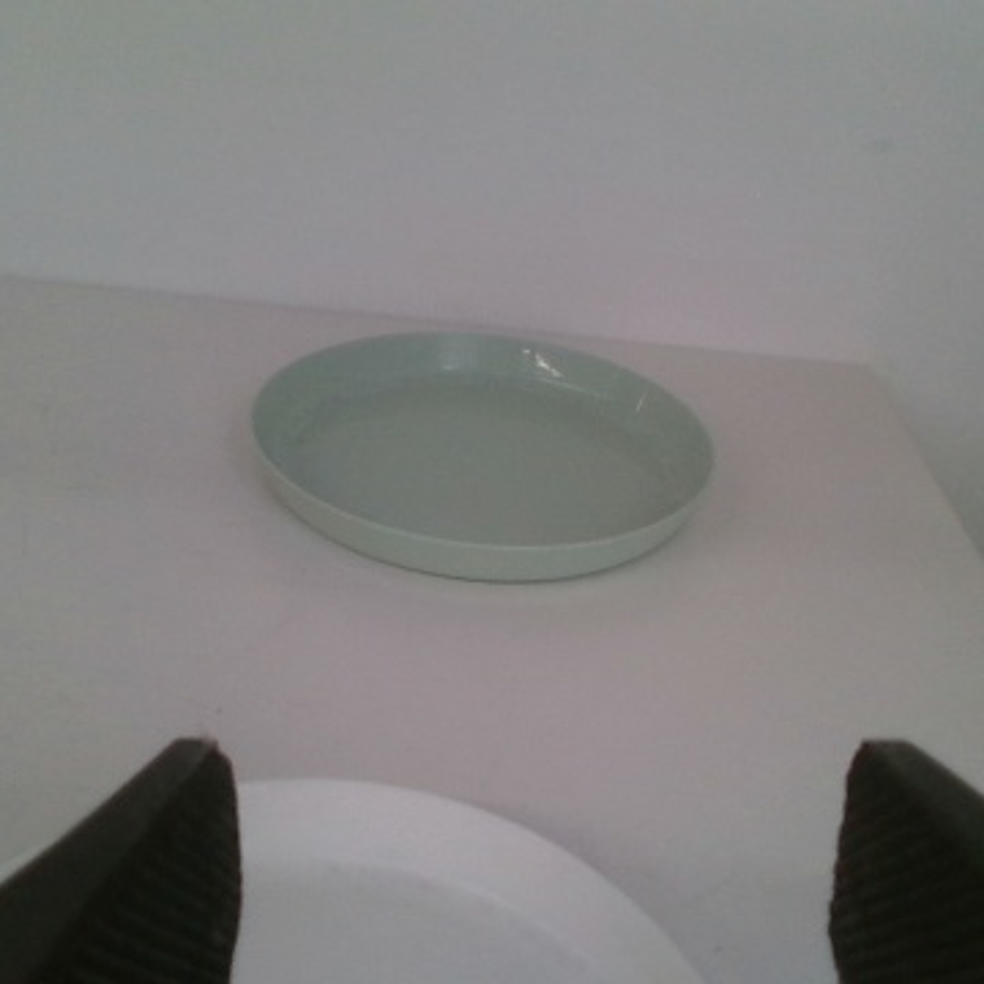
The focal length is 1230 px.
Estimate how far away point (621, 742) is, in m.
0.374
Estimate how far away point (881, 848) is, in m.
0.106
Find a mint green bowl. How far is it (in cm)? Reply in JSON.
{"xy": [490, 460], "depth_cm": 52.5}
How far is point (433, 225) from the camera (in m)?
0.615
